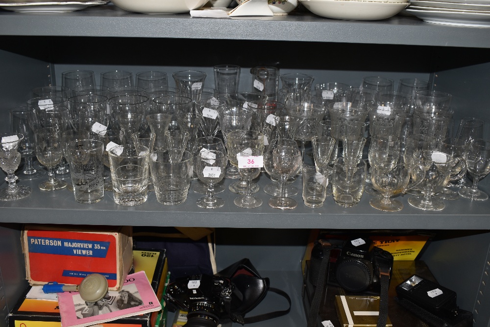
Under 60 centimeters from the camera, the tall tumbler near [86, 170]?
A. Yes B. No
B
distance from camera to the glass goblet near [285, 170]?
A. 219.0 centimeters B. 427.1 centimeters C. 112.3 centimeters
C
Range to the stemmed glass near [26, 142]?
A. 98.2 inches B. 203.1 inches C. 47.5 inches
C
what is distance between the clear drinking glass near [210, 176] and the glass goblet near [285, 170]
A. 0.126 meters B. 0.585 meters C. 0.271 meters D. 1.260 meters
A
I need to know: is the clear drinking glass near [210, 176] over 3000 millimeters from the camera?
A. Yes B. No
B
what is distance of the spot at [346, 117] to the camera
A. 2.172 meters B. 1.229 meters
B
